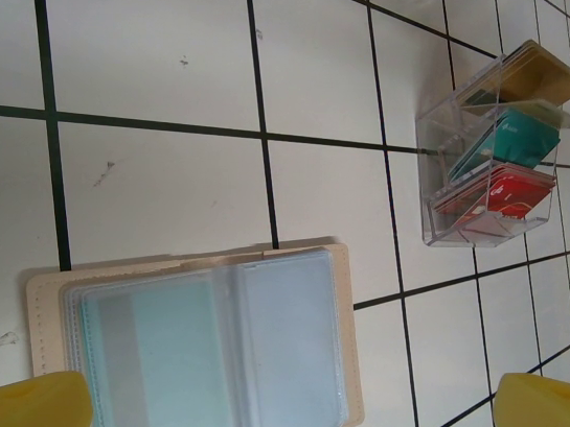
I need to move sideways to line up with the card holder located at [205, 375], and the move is four centimetres left.
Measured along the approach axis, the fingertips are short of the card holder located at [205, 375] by seven centimetres.
